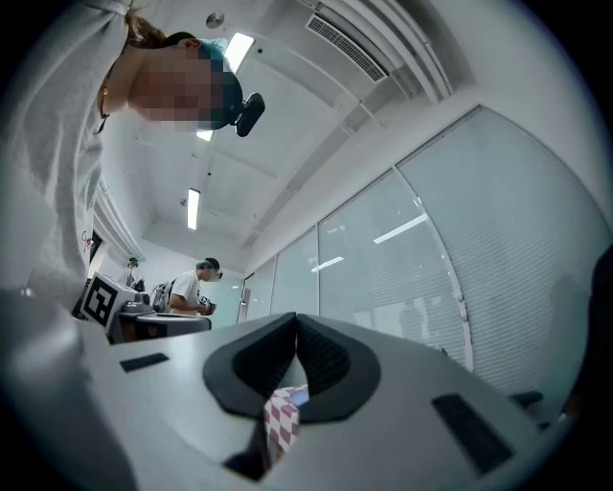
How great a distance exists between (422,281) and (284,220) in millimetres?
2457

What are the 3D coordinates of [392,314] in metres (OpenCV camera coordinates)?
(0.594, 0.460, 0.794)

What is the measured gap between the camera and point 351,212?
1428mm

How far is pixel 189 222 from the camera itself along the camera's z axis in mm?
2517

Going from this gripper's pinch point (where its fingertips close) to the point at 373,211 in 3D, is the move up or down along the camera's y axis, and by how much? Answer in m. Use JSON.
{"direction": "up", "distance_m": 0.339}

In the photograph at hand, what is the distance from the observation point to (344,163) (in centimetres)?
179.5

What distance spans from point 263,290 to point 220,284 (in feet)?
5.61

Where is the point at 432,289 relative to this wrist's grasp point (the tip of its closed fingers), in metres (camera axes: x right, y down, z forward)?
(0.770, 0.213, 0.540)

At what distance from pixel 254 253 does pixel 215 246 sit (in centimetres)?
113.5

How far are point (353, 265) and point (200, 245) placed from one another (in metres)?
3.90

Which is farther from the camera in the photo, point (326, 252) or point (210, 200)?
point (210, 200)

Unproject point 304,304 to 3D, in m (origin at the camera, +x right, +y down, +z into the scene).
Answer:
(0.035, 0.672, 1.518)

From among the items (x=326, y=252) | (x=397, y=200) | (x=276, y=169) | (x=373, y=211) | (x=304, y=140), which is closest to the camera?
(x=397, y=200)

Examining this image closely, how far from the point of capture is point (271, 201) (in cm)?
279.9

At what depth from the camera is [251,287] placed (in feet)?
10.44

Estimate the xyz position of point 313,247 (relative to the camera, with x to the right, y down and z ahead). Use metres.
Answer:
(0.156, 0.056, 1.754)

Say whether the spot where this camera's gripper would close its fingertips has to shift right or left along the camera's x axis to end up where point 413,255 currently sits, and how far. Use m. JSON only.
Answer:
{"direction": "right", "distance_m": 0.747}

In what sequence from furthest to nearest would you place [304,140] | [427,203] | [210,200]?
[210,200], [304,140], [427,203]

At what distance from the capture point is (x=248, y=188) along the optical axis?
262.3 centimetres

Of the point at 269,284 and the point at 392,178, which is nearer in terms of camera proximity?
the point at 392,178

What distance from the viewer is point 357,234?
4.158 ft

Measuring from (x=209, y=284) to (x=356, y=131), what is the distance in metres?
4.44

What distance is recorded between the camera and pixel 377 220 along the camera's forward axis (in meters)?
1.13

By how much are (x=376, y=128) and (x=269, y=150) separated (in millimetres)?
1587

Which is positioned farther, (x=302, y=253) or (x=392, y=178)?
(x=302, y=253)

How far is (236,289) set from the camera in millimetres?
3645

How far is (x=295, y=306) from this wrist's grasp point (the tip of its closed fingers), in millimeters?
1679
